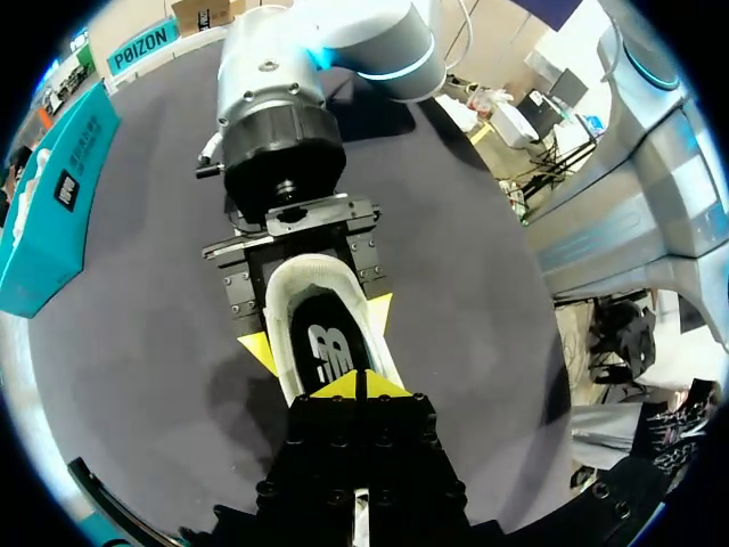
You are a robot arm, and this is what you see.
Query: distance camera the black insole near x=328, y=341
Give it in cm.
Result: It's roughly 17.4 centimeters from the lens.
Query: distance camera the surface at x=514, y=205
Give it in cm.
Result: It's roughly 84.7 centimeters from the lens.
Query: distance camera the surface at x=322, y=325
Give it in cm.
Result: It's roughly 17.7 centimeters from the lens.
